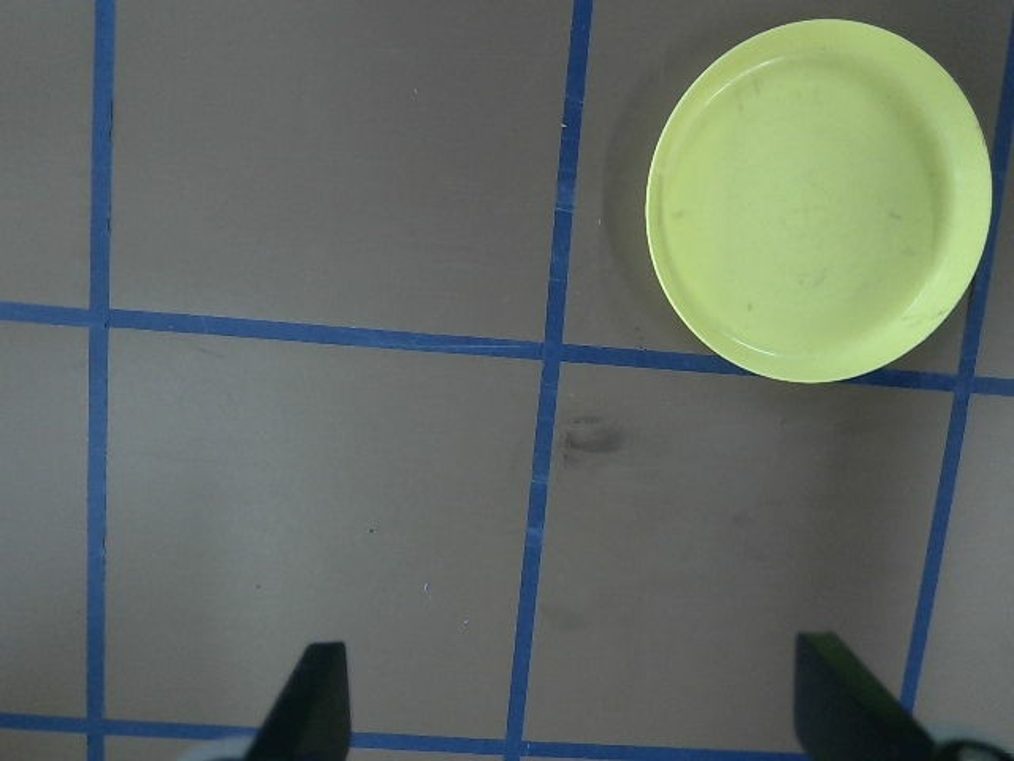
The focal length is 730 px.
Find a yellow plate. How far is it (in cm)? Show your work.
Location: (821, 198)
Edge pixels: (737, 363), (899, 39)
Apparent size = √((899 − 737)² + (363 − 39)²) = 362 px
Physical size ≈ 18.2 cm
Distance = focal length × physical size ÷ apparent size = 730 × 18.2 ÷ 362 = 36.7 cm
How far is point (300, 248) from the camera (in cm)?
38.9
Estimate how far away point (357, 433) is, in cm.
40.5
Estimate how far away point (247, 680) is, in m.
0.424
